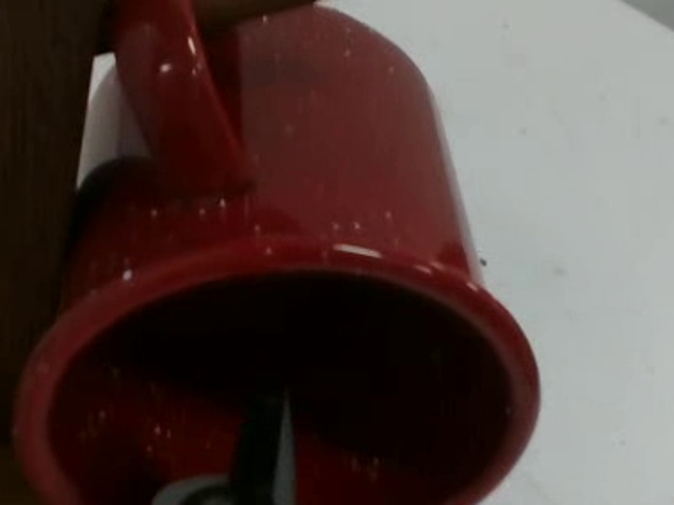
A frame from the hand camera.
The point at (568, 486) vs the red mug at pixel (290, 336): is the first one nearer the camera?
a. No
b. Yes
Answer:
a
